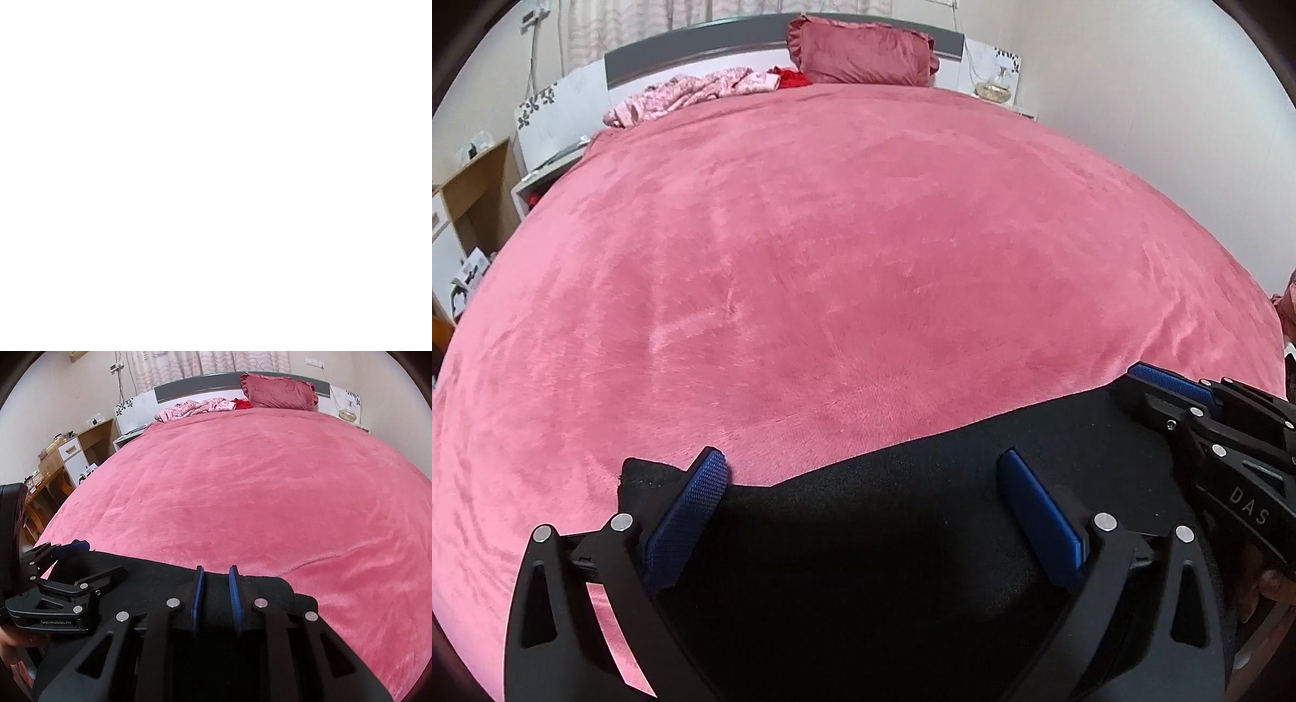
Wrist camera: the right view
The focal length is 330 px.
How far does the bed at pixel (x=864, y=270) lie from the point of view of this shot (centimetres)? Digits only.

18.3

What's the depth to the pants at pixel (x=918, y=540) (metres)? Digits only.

0.100

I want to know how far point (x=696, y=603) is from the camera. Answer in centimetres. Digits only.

7.8

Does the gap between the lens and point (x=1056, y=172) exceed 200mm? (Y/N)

Y.

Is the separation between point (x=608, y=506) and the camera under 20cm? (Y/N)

Y.

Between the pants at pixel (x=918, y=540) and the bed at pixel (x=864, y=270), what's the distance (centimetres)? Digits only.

13.9

